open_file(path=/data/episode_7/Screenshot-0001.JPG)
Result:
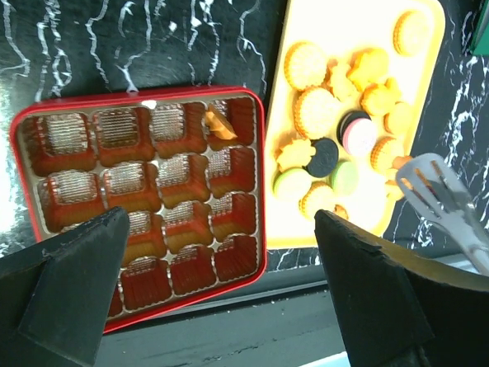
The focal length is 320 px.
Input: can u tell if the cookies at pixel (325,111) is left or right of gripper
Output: right
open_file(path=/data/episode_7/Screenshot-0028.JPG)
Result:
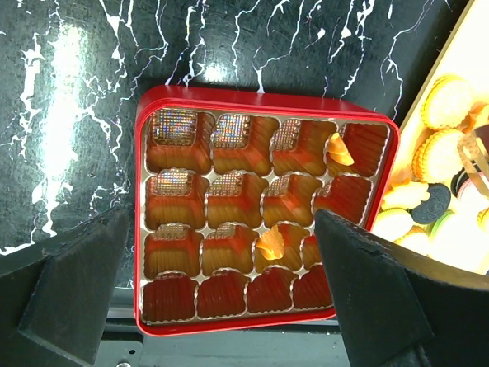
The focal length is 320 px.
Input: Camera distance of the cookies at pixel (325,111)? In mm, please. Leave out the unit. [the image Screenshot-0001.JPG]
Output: 331
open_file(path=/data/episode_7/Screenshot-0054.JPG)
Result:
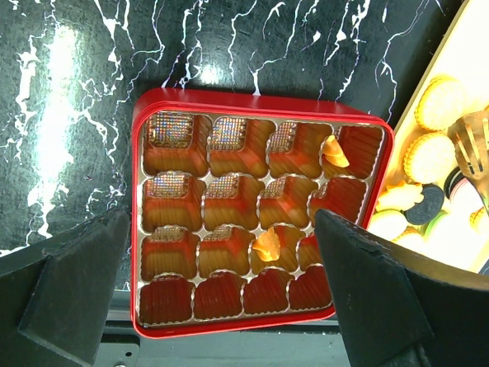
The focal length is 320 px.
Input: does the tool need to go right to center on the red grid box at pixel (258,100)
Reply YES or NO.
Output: YES
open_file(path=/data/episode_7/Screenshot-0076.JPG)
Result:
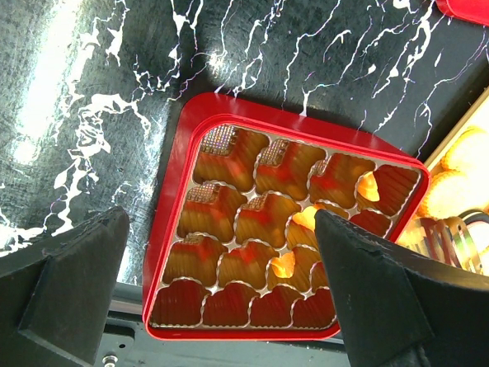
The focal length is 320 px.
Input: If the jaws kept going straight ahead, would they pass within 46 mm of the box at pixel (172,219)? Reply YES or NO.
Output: NO
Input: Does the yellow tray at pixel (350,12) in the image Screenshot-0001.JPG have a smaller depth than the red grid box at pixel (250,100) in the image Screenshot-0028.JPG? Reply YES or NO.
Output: NO
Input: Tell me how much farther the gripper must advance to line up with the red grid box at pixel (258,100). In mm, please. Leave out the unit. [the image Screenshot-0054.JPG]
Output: 111
